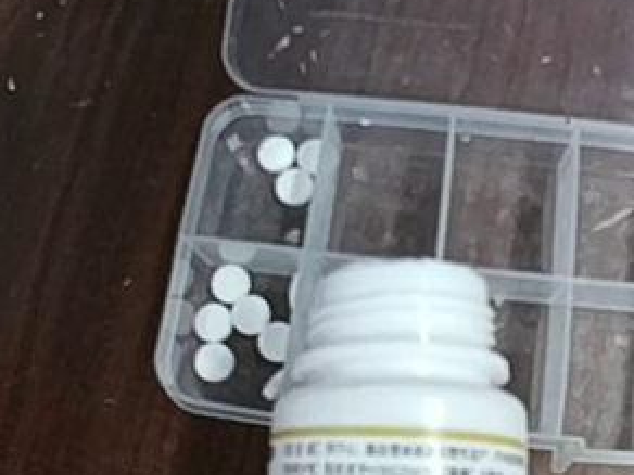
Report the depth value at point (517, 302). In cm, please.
The depth is 14.5 centimetres.
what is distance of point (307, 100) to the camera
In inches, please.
6.0 inches from the camera.
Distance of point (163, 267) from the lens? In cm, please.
Depth: 16.2 centimetres.
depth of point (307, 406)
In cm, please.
8.4 centimetres from the camera.
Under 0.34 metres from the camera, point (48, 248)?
Yep
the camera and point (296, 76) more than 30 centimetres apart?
Nope
